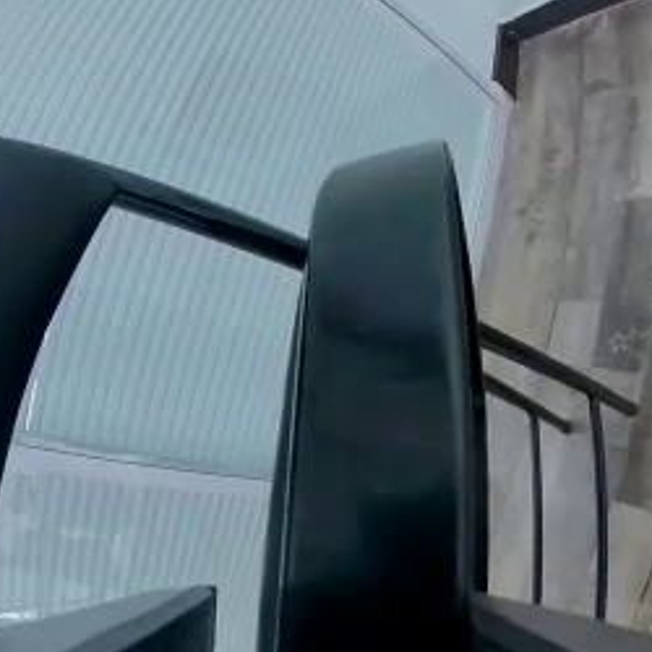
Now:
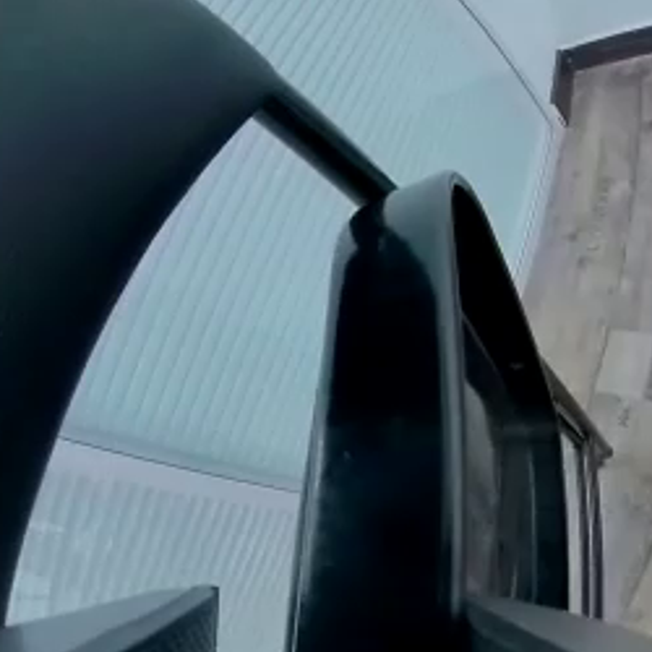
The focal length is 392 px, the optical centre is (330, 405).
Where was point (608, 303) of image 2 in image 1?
[556, 275]
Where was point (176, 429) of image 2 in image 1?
[145, 435]
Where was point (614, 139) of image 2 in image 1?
[558, 107]
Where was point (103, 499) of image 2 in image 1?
[92, 498]
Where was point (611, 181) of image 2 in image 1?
[556, 151]
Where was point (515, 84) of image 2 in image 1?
[453, 70]
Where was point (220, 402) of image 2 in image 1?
[180, 410]
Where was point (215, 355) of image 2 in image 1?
[171, 371]
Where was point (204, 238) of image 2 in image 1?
[148, 274]
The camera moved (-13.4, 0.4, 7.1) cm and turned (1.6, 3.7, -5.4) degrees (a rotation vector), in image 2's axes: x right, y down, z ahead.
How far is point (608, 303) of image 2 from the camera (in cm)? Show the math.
In image 1: (556, 275)
Lens distortion: too large to triangulate
Depth by eye ≈ 72.2 cm
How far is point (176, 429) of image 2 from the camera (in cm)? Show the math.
In image 1: (145, 435)
Lens distortion: too large to triangulate
Depth by eye ≈ 51.2 cm
